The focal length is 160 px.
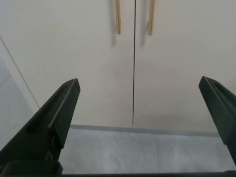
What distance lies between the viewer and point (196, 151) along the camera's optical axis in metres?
0.724

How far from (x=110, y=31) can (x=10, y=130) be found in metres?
0.517

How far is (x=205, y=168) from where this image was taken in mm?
668

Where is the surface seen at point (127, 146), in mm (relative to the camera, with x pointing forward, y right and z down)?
(762, 44, 271)

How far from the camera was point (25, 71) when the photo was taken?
0.554 m

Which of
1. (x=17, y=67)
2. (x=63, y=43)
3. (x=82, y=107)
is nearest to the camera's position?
(x=63, y=43)

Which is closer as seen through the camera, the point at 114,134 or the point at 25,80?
the point at 25,80

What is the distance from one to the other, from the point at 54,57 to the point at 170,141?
24.47 inches

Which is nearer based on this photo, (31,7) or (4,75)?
(31,7)

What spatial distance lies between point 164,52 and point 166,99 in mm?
185

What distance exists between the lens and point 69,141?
796mm

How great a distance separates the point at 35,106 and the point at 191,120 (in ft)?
2.068

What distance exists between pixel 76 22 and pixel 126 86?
241 mm

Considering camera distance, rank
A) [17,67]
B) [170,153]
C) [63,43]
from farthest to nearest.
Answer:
[170,153] > [17,67] > [63,43]

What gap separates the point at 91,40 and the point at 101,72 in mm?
109

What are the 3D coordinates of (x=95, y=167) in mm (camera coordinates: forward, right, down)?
(699, -99, 339)

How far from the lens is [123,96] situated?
1.888ft

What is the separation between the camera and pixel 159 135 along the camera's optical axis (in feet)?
2.612

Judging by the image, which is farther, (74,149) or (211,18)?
(74,149)

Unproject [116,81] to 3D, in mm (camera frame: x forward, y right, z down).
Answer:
(535, -4, -22)

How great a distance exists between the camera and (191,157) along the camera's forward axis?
27.83 inches

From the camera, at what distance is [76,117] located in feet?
2.276

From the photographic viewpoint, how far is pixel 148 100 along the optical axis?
1.893ft
